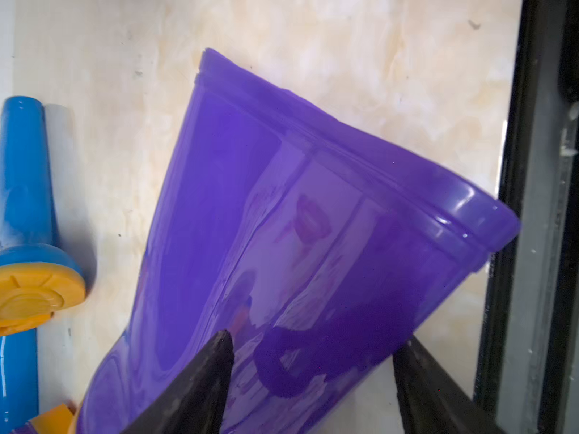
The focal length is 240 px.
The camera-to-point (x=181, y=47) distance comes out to 18.9 cm.
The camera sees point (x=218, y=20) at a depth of 16.5 cm.
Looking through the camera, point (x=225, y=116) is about 15.6 cm away.
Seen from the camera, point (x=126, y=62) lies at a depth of 23.4 cm.
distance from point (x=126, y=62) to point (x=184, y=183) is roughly 14.5 cm
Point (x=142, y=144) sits 22.2 cm from the camera.
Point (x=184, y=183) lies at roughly 18.2 cm from the camera.
